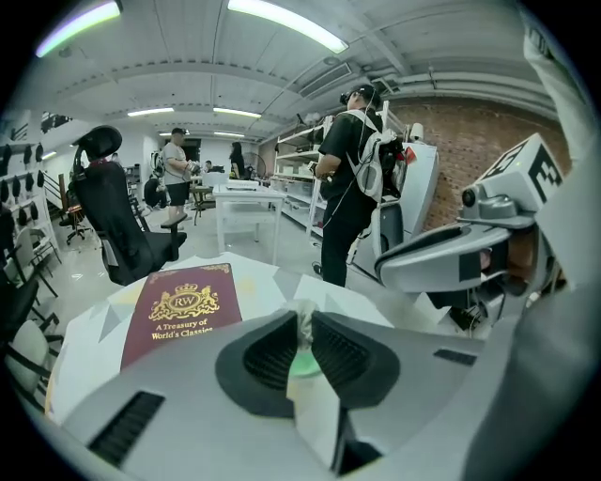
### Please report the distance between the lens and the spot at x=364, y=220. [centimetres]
Depth: 83.7cm.

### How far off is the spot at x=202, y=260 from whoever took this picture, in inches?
Looks like 12.8in.

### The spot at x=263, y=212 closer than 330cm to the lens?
Yes.

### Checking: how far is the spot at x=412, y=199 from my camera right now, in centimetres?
Estimated at 109.6cm.

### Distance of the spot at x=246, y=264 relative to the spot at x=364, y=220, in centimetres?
I'd say 75.8cm.

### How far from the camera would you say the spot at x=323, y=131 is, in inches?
Maybe 73.4in.

